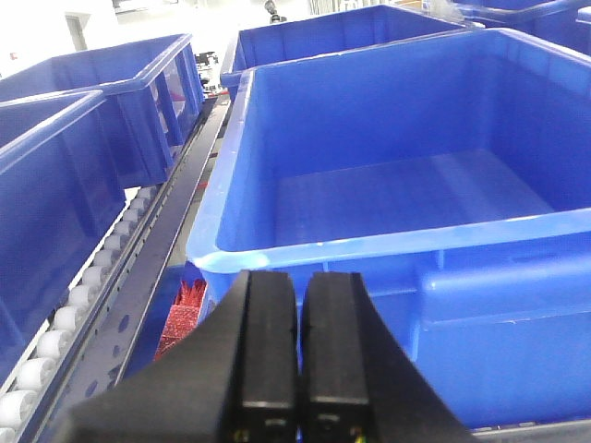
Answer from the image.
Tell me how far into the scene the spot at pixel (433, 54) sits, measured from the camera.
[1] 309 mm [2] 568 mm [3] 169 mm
2
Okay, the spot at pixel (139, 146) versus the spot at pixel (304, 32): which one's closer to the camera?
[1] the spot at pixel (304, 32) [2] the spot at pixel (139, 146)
2
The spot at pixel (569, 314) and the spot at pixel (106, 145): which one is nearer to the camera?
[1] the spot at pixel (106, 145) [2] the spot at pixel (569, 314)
2
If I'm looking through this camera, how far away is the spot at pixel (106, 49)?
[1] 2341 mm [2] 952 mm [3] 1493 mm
2
